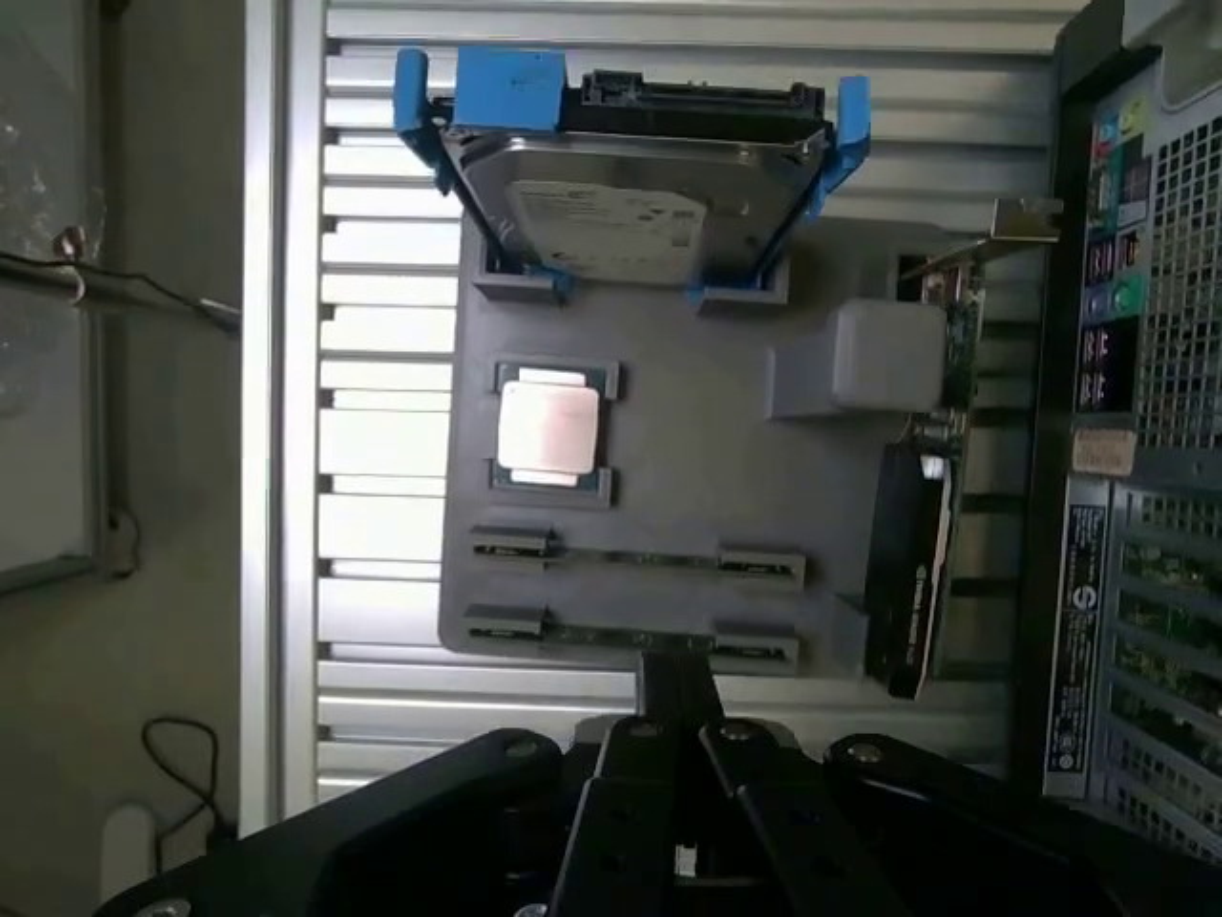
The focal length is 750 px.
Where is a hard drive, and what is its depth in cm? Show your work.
Pixel: (625, 180)
Opposite edges: (418, 153), (832, 188)
Apparent span = sqrt((832 - 418)^2 + (188 - 153)^2) = 415 px
True span: about 11.3 cm
Distance from the camera = focal length * true span / apparent span = 750 * 11.3 / 415 = 20.4 cm
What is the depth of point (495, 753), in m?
0.102
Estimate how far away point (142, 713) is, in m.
1.243
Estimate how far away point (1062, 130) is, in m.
0.317
